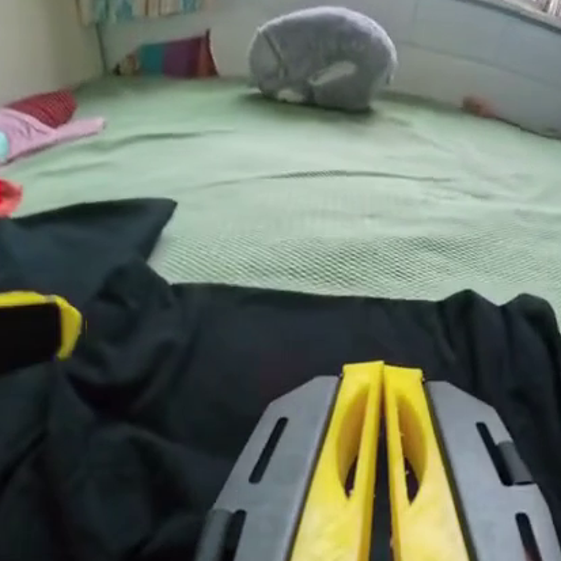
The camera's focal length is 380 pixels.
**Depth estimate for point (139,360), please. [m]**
Approximately 0.251m.

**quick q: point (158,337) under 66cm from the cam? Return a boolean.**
true

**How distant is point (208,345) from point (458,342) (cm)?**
Approximately 19.3cm.

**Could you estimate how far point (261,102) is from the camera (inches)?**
37.4in, roughly.

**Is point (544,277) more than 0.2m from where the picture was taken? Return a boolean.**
true

